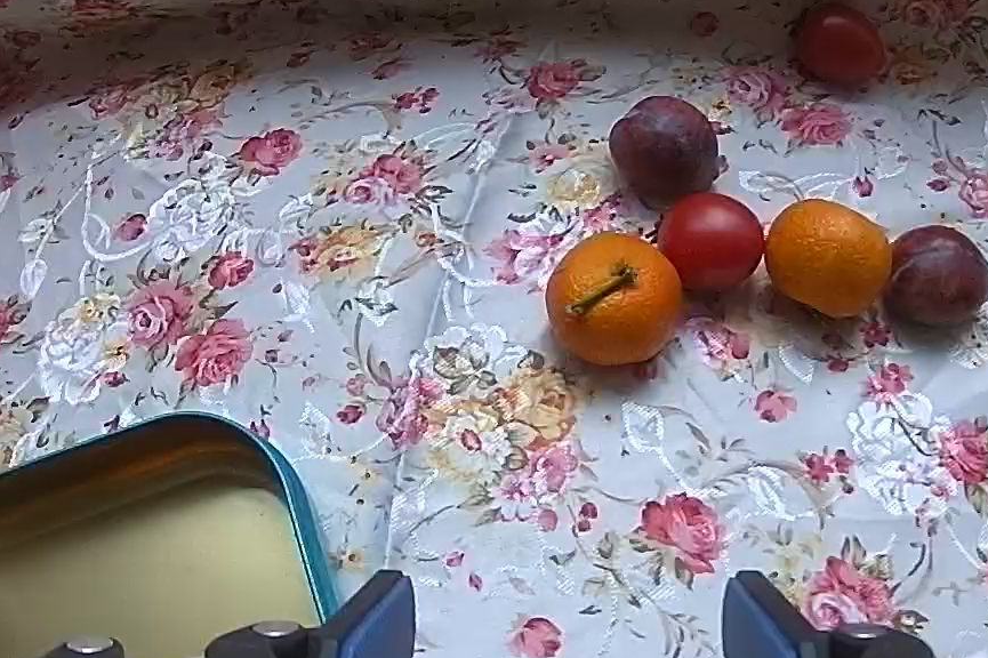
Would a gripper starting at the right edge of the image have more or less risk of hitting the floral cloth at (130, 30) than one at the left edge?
less
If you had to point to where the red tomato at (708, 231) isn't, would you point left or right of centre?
left
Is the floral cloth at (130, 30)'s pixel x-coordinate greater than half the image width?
no
